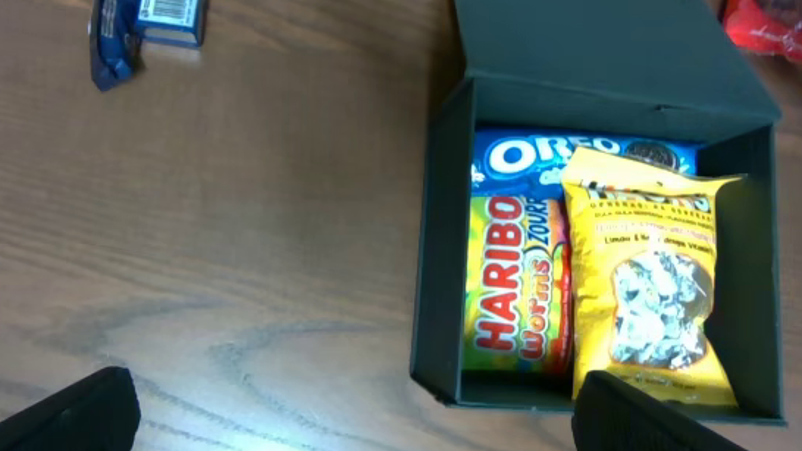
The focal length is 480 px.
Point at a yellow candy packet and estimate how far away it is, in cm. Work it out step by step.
Pixel: (639, 206)
Opposite edges: (572, 275), (713, 277)
Span in the image = √((713 − 572)² + (277 − 275)²) = 141 px
Physical span ≈ 8.5 cm
Depth = focal length × physical span ÷ span in the image = 480 × 8.5 ÷ 141 = 28.9 cm
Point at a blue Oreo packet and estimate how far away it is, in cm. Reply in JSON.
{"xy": [519, 154], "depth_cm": 30.1}
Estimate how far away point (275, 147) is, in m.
0.33
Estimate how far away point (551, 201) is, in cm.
32.4
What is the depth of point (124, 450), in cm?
9.3
